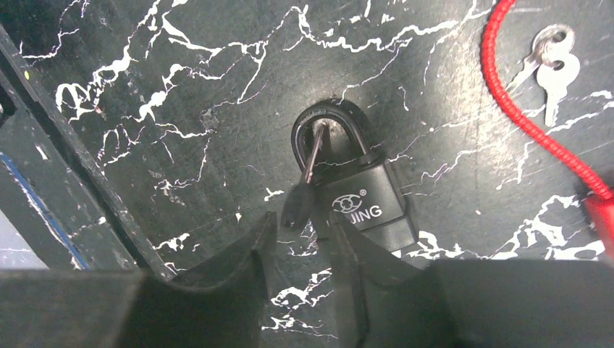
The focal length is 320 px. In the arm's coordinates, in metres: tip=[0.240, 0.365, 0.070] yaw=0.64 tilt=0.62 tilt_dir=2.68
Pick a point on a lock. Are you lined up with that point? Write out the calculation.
Lock: pixel (357, 188)
Going straight down, the gripper lands at: (314, 202)
Offset right in the picture: about 0.022 m
Offset up in the picture: about 0.007 m
Picture right, in the arm's axes = (cos(yaw), sin(yaw)) = (cos(0.64), sin(0.64)) = (0.802, 0.597)
Picture up, in the arm's axes = (-sin(yaw), cos(yaw)) = (-0.597, 0.802)
Move = offset right * picture right + offset up * picture up = 0.022 * (0.802, 0.597) + 0.007 * (-0.597, 0.802) = (0.013, 0.019) m
New position = tip + move = (0.240, 0.365) + (0.013, 0.019) = (0.253, 0.384) m
Distance to move = sqrt(0.013^2 + 0.019^2) = 0.023 m
Lined up (within 0.02 m)? 0.023 >= 0.02, so no
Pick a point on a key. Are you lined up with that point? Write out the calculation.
Key: pixel (557, 75)
Going straight down, the gripper lands at: (314, 202)
Offset right in the picture: about 0.106 m
Offset up in the picture: about 0.064 m
Picture right, in the arm's axes = (cos(yaw), sin(yaw)) = (cos(0.64), sin(0.64)) = (0.802, 0.597)
Picture up, in the arm's axes = (-sin(yaw), cos(yaw)) = (-0.597, 0.802)
Move = offset right * picture right + offset up * picture up = 0.106 * (0.802, 0.597) + 0.064 * (-0.597, 0.802) = (0.047, 0.115) m
New position = tip + move = (0.240, 0.365) + (0.047, 0.115) = (0.287, 0.480) m
Distance to move = sqrt(0.047^2 + 0.115^2) = 0.124 m
Lined up (within 0.02 m)? 0.124 >= 0.02, so no
